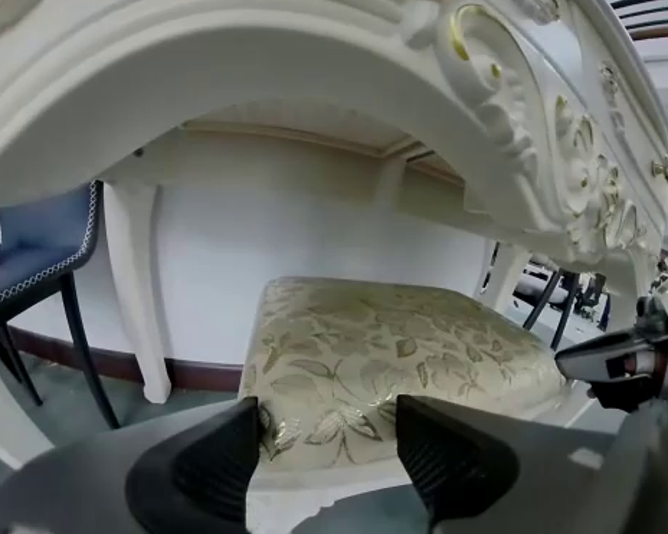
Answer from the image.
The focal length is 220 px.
**Depth estimate for pixel (356, 169), please. (Unit: cm) Tell me briefly.**
Depth: 43.7 cm.

**In terms of distance from the camera, by what margin does pixel (184, 315) exceed pixel (416, 468)? (Unit: cm) Tell me briefly.**
Roughly 37.9 cm.

**20 cm — is pixel (346, 189) closer than that to the camera? (Y/N)**
N

**Is pixel (248, 431) more than 10 cm from where the picture was taken? (Y/N)**
N

**I'm checking: pixel (167, 206) further than 27 cm from the camera? (Y/N)**
Y

**Please report the distance between the lens and pixel (203, 422). (Unit: cm) Tell me briefly.**
About 5.2 cm.

